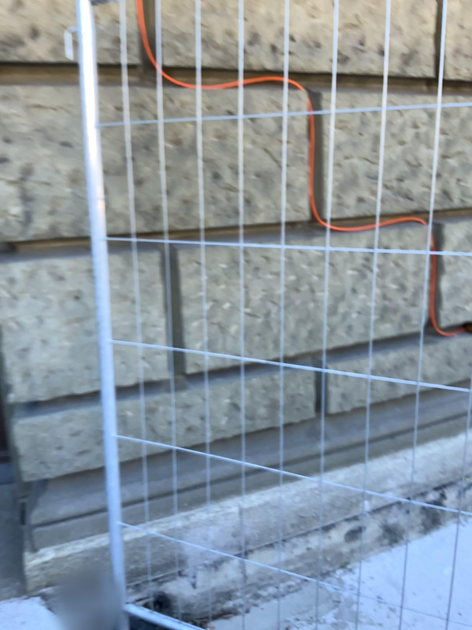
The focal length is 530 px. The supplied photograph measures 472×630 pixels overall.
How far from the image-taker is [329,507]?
214 cm

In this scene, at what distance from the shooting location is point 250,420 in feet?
6.67

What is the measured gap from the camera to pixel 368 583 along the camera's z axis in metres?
2.13

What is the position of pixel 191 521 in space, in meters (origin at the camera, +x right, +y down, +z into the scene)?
(-0.17, 0.77, 1.95)

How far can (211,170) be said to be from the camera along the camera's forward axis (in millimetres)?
1780

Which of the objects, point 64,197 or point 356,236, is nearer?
point 64,197

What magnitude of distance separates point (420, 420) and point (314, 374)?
671mm

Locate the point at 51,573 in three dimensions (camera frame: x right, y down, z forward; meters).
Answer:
(-0.63, 0.89, 1.81)

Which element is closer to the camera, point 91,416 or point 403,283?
point 91,416

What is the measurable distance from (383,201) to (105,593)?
180 centimetres

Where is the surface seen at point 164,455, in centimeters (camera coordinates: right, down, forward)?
(-27, 53, 198)

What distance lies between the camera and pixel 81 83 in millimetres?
1398

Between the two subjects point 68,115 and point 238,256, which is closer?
point 68,115

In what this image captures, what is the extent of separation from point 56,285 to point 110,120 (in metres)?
0.54

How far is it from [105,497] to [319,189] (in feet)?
4.36

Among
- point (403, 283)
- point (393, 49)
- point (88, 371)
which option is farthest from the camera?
point (403, 283)

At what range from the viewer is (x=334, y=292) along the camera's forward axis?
6.80ft

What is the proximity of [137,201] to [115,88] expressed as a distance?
0.35 metres

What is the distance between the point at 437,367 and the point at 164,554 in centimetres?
140

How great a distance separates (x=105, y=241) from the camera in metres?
1.65

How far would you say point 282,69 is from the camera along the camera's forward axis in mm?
1788

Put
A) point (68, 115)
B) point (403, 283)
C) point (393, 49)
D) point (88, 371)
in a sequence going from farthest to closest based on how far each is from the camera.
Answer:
point (403, 283), point (393, 49), point (88, 371), point (68, 115)

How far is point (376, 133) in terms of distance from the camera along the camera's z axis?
6.54 feet
